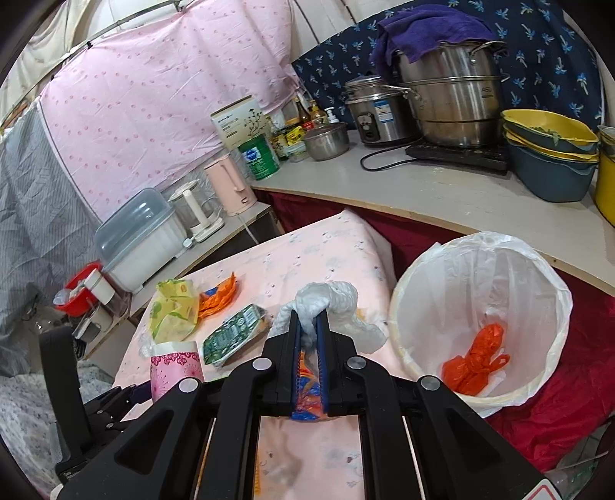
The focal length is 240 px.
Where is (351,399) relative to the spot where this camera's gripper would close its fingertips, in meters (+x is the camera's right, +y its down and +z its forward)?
(0.012, 0.008, -0.064)

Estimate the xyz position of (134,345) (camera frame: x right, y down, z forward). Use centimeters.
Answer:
(-48.2, 24.1, 49.5)

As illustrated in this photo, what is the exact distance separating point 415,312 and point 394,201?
232 mm

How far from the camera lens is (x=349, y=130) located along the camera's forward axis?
3.779ft

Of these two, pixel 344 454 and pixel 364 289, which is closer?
pixel 344 454

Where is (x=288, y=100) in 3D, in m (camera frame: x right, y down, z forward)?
(-0.122, -0.913, 1.157)

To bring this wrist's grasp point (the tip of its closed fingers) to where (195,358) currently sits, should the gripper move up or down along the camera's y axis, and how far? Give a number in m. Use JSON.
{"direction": "down", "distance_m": 0.056}

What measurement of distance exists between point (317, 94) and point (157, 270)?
3.963 feet

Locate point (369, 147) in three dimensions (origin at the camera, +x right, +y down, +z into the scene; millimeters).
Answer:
(222, -407, 791)

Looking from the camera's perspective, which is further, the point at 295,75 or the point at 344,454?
the point at 295,75

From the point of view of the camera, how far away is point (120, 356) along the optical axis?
69.6 centimetres

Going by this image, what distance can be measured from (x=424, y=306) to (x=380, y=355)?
145 millimetres

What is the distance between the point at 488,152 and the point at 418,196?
0.724 feet

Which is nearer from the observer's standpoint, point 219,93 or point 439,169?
point 439,169

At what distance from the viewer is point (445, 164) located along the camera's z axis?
0.493m

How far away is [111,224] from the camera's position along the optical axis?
0.713m

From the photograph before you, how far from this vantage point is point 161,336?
0.377m

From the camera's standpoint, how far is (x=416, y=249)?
59.9cm

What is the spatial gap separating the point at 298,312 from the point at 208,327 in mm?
384

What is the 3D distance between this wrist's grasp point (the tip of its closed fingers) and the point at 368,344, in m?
0.039

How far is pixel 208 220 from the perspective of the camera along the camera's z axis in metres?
0.885

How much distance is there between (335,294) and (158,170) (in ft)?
3.603

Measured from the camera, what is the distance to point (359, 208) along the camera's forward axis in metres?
0.566

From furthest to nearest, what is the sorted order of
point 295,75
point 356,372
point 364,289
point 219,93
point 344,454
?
point 295,75, point 219,93, point 364,289, point 344,454, point 356,372

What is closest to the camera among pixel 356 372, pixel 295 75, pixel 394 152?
pixel 356 372

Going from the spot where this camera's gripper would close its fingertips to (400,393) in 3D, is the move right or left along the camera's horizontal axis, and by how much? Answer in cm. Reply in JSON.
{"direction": "right", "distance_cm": 2.9}

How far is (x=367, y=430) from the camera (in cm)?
5.0
